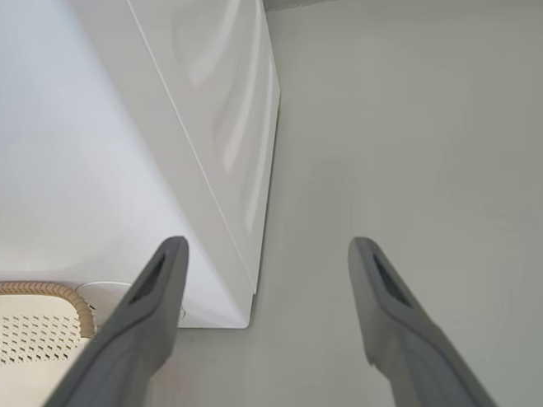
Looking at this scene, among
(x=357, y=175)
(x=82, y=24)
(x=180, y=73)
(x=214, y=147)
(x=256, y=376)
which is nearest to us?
(x=82, y=24)

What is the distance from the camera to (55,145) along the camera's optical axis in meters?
0.217

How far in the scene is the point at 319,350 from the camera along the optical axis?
39.2 centimetres

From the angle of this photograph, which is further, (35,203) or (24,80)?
(35,203)

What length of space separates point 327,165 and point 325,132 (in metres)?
0.061

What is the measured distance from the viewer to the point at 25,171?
238 millimetres

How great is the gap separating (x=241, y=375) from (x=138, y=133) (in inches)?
10.85

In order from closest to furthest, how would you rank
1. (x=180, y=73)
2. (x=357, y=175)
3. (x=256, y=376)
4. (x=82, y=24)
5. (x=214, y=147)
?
(x=82, y=24), (x=180, y=73), (x=214, y=147), (x=256, y=376), (x=357, y=175)

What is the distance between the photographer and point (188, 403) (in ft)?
1.268

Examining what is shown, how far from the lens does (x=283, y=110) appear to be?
2.003 ft

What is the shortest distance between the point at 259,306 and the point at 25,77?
1.047ft

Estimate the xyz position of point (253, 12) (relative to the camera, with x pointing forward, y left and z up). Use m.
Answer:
(0.453, 0.022, 0.221)

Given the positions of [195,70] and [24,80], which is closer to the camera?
[24,80]

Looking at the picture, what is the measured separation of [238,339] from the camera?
41.4cm

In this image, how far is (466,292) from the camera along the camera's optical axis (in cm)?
40.0

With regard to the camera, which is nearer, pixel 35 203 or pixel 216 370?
pixel 35 203

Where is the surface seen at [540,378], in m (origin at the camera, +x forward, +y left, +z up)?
(0.344, -0.222, -0.145)

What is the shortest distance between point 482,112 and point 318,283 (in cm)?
32.0

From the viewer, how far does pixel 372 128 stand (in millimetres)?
553

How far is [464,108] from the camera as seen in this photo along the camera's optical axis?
1.783 ft

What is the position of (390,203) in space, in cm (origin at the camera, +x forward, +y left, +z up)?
(47.6, -13.7, 0.0)

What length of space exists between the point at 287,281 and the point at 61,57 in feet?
1.079

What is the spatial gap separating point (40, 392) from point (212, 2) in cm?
42.7
